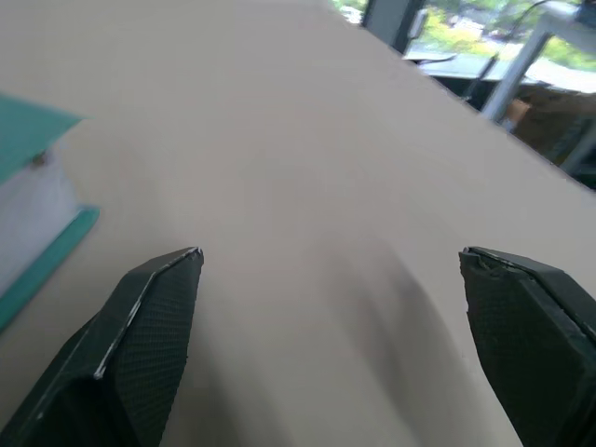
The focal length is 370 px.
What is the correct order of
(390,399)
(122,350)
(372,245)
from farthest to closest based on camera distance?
(372,245), (390,399), (122,350)

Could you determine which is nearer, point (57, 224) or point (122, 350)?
point (122, 350)

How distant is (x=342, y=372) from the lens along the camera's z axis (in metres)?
0.10

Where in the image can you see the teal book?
(28, 140)

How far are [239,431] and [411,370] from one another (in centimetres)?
4.7

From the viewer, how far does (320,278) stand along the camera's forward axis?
0.11 metres

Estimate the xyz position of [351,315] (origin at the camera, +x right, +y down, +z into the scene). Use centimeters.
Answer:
(1.7, 2.7, 10.7)

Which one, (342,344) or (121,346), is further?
(342,344)

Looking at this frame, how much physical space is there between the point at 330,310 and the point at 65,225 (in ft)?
0.28

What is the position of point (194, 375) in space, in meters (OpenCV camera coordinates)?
(-0.024, 0.037, 0.089)

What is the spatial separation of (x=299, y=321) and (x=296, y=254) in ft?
0.08

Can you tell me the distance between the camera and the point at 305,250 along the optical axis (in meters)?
0.12

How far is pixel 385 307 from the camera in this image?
111mm

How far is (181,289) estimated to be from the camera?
83 mm

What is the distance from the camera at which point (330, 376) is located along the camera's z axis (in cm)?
9.4

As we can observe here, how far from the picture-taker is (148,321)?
0.223ft

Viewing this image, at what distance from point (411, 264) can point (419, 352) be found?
0.03 m

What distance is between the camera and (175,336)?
3.08 inches
